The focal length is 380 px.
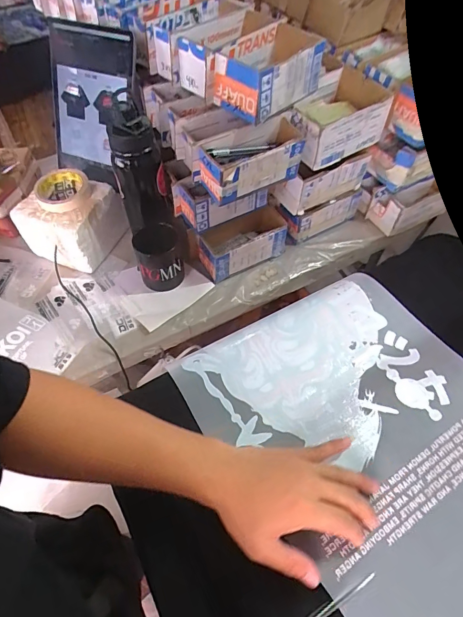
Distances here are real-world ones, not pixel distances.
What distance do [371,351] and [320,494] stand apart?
213 millimetres

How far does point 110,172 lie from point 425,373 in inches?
24.24

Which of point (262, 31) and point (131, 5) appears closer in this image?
point (262, 31)

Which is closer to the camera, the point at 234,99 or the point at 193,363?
the point at 193,363

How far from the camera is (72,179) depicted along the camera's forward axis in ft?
2.296

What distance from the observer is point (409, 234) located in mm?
829

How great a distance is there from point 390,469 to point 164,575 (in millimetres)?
252

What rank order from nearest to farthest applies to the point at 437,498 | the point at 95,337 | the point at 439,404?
the point at 437,498 < the point at 439,404 < the point at 95,337

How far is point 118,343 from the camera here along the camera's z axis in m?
0.645

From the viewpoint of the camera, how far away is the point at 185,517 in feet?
1.150

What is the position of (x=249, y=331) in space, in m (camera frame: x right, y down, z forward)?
(0.024, 0.032, 0.521)

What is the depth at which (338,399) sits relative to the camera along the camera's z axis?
452 millimetres

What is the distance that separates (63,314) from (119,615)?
1.517ft

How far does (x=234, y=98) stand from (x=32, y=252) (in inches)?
19.07

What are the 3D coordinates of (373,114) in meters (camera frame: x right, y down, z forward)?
(0.236, -0.323, 0.650)

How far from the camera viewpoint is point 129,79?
0.665m

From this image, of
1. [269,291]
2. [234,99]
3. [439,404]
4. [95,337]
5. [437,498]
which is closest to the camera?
[437,498]

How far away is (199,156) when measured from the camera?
0.579 m

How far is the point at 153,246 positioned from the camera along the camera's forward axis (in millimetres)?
690

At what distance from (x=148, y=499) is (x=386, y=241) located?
68.7cm

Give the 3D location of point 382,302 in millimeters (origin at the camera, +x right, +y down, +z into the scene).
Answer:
(208, -8, 532)

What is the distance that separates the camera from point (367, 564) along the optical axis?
0.354m
